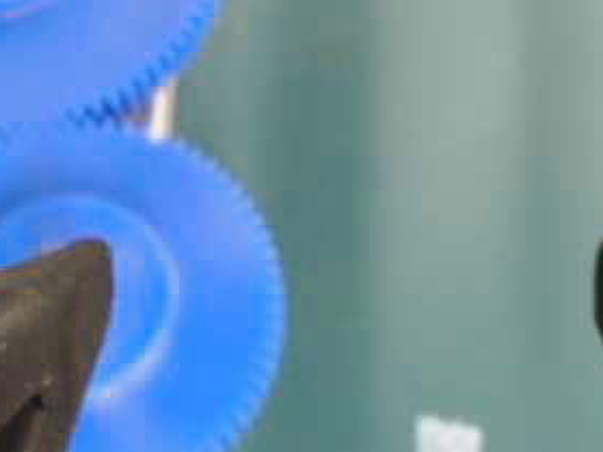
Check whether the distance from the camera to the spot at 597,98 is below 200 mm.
no
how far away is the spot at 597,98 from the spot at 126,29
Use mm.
147 mm
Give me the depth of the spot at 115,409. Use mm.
317 mm
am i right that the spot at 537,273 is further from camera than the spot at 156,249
yes
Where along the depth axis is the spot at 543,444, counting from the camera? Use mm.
373 mm
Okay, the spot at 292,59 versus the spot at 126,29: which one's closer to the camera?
the spot at 126,29
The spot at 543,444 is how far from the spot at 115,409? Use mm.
123 mm
